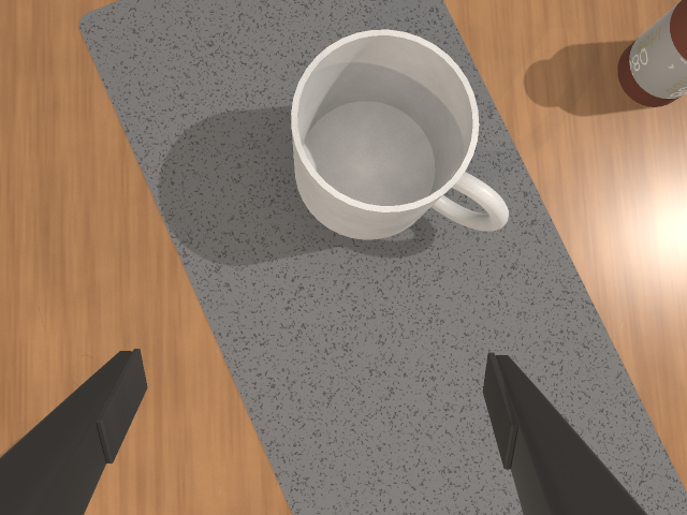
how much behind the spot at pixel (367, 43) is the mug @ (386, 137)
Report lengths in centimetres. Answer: I'd say 7.7 cm.
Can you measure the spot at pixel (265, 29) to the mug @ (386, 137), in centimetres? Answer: My estimate is 10.4 cm.
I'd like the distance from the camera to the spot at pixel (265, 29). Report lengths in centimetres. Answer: The depth is 38.5 cm.
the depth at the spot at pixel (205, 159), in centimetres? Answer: Around 37.3 cm.
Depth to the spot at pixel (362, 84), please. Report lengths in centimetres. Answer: Depth: 35.2 cm.
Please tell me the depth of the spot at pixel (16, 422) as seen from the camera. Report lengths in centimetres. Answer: The spot at pixel (16, 422) sits about 34.9 cm away.
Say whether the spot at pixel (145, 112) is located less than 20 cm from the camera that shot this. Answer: Nope
